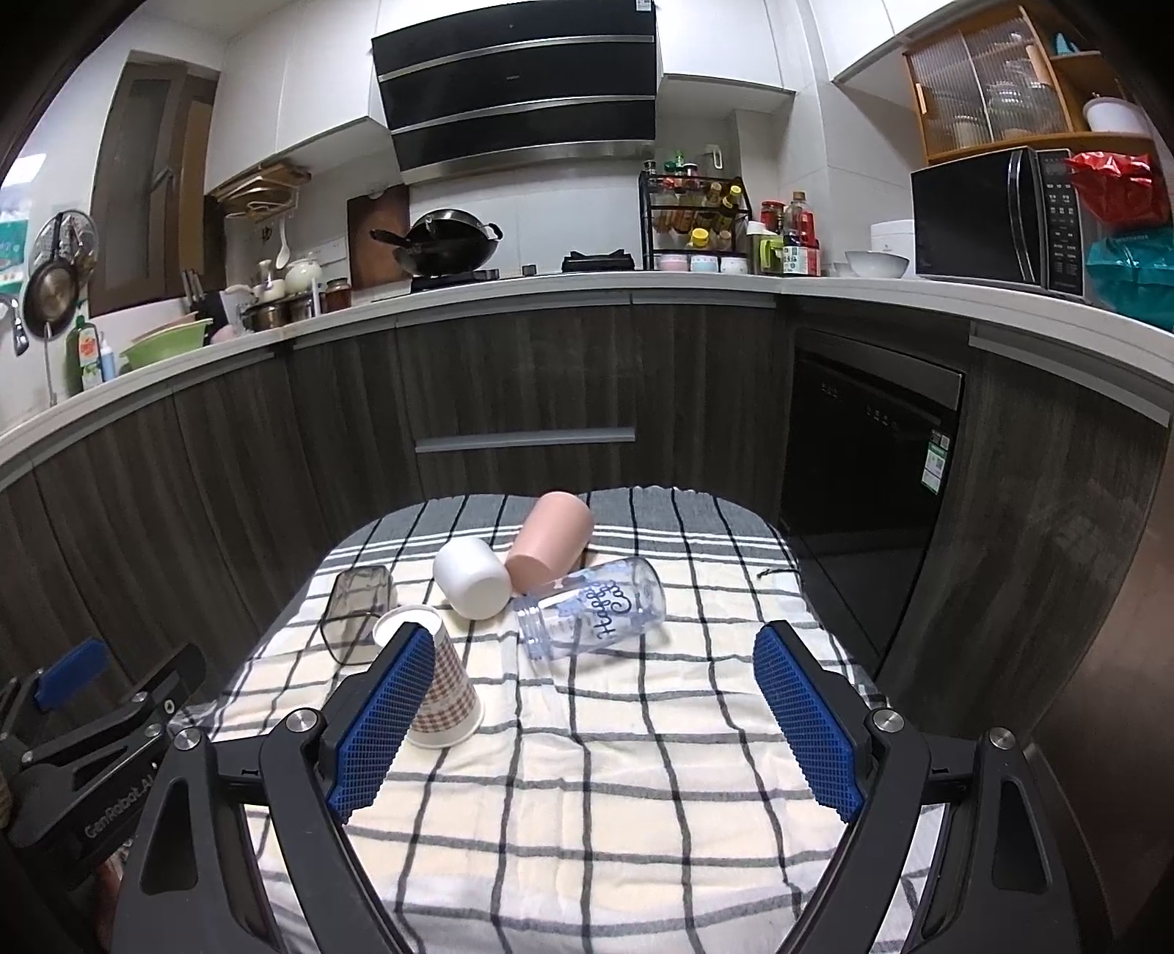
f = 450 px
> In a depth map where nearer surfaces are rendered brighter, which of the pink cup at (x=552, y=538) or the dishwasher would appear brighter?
The pink cup
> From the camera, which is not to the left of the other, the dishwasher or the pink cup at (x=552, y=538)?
The dishwasher
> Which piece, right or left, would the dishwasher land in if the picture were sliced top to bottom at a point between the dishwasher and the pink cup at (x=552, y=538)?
Right
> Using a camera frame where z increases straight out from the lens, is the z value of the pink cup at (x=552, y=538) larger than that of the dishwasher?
No
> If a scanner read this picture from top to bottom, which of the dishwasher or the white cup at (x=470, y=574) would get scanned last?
The white cup
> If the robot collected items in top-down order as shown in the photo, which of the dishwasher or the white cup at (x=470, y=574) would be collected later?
The white cup
